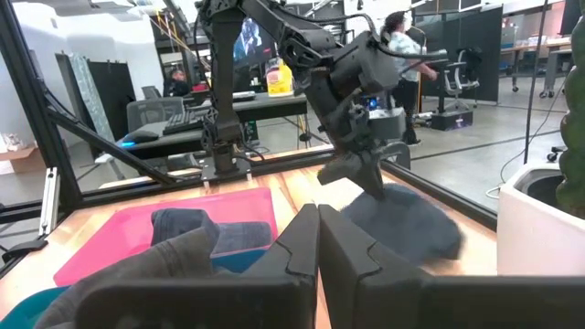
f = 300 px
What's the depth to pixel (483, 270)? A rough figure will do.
Depth: 14 inches.
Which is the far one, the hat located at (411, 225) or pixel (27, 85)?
Pixel (27, 85).
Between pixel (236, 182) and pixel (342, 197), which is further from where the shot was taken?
Farther: pixel (236, 182)
